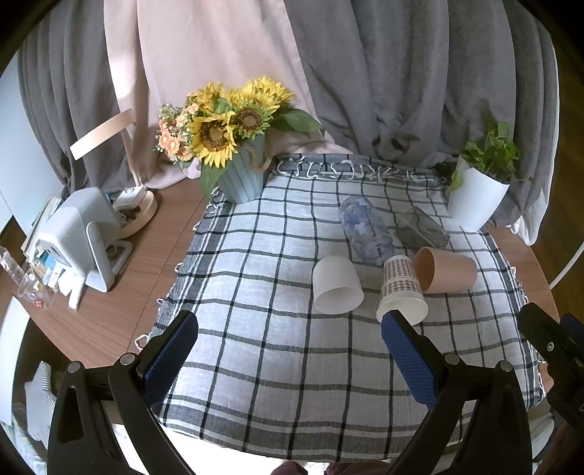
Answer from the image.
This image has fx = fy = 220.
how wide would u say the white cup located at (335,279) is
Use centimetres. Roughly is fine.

Around 6 centimetres, I'd say.

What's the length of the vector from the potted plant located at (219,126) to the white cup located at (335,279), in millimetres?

Roughly 289 millimetres in a straight line.

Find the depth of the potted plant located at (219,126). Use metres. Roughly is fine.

It's 0.31 metres away.

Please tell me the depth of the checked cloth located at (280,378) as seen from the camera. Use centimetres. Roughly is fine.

Roughly 26 centimetres from the viewpoint.

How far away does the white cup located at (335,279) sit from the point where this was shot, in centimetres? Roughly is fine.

Looks like 28 centimetres.

